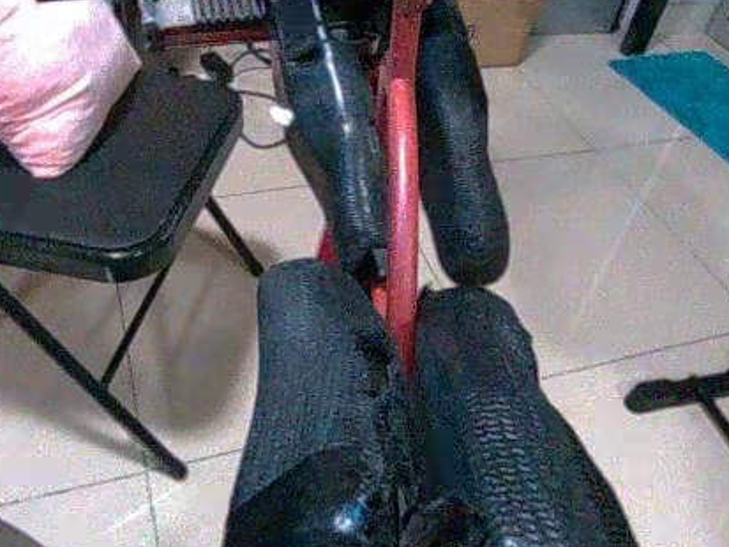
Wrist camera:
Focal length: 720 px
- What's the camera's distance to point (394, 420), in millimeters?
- It's about 69 mm away.
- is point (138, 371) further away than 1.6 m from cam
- No
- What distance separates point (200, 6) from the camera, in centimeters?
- I'd say 18.8 cm.
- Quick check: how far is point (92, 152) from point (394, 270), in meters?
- About 0.858 m.
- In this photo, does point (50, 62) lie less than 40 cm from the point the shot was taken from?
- No
